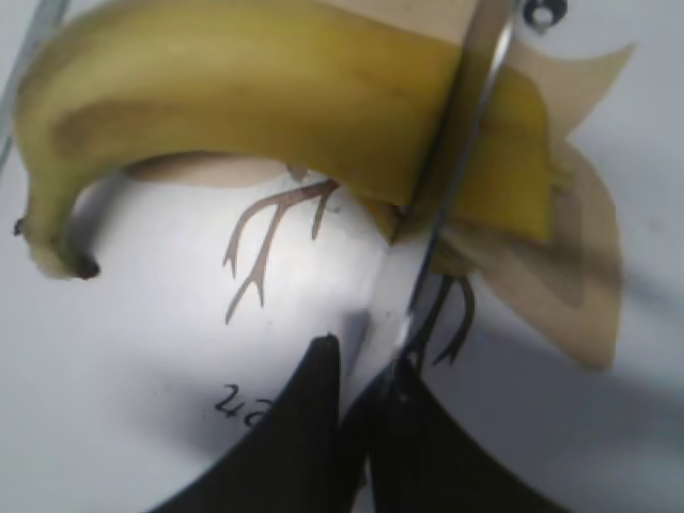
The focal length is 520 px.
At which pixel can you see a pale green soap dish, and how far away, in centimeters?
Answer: not in this picture
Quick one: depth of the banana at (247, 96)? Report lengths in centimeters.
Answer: 10.8
